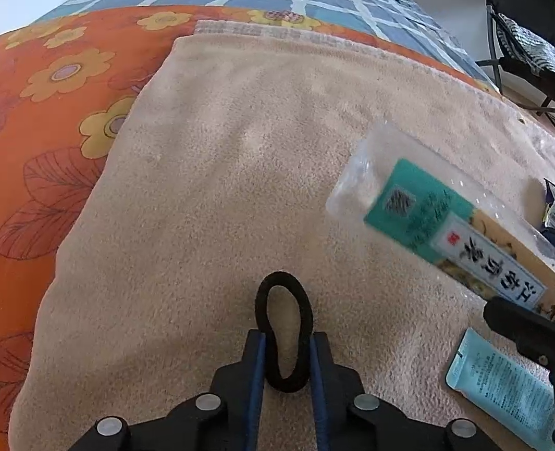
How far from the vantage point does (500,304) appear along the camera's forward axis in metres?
0.113

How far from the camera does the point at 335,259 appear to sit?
15.1 cm

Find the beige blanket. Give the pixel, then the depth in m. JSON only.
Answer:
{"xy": [257, 139], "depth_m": 0.192}

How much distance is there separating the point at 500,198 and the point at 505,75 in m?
1.911

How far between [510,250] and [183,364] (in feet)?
0.468

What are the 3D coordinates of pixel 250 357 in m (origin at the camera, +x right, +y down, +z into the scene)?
(-0.009, 0.042, 0.096)

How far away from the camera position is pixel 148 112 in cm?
19.8

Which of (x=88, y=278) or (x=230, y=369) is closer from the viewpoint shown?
(x=230, y=369)

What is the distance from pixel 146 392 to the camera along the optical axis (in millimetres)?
104

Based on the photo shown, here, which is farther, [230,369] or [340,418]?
[230,369]

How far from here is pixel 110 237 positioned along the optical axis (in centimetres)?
14.0

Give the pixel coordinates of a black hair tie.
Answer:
(283, 313)

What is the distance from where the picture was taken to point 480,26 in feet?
4.092

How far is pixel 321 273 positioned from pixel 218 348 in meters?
0.057

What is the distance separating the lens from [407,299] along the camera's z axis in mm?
145

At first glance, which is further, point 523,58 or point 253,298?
point 523,58

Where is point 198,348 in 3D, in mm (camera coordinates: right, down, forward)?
(-31, 48, 118)

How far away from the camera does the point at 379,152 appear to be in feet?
0.386

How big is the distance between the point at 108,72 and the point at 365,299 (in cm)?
29.2
